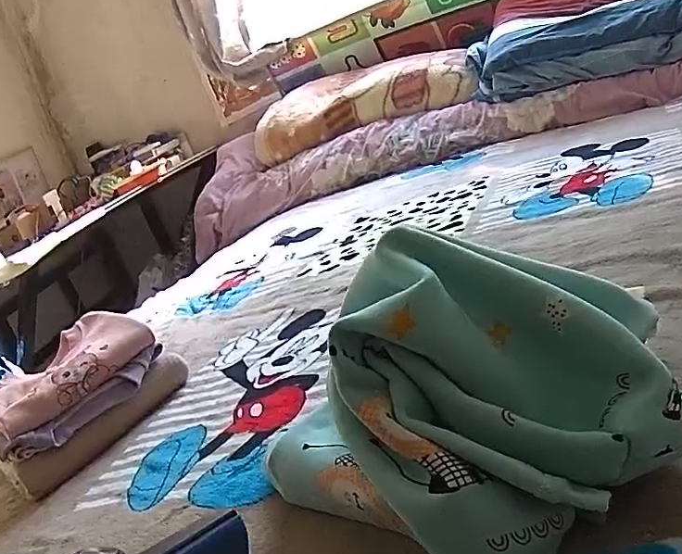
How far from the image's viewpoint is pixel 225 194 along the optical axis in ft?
6.135

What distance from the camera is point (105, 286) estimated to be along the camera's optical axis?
2.562 m

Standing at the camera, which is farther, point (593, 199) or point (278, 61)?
point (278, 61)

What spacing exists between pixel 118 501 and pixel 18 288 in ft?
4.018

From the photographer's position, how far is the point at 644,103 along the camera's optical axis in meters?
1.283

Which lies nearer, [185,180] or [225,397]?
[225,397]

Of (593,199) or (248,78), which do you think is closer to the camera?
(593,199)

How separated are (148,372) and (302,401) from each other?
0.815ft

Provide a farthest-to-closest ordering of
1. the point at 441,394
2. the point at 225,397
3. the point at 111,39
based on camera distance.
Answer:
the point at 111,39
the point at 225,397
the point at 441,394

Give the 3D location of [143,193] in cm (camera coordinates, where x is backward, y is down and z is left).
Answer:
(-202.0, -25.7, 60.0)

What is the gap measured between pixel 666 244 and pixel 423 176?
83.2cm

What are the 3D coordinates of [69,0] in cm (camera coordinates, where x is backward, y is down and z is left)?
(-232.1, -104.2, 105.6)

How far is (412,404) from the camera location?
1.105ft

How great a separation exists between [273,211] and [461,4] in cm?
78.5

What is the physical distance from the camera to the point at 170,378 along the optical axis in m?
0.798

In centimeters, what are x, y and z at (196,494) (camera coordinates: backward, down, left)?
(-54.1, 17.3, 12.3)

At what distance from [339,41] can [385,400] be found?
5.931ft

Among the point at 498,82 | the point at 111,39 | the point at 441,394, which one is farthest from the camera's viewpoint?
the point at 111,39

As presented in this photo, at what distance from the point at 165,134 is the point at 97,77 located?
1.245ft

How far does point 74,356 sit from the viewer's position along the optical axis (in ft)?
2.581

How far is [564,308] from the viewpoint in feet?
1.060

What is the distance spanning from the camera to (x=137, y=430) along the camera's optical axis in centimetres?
74.1

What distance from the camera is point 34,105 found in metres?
2.482
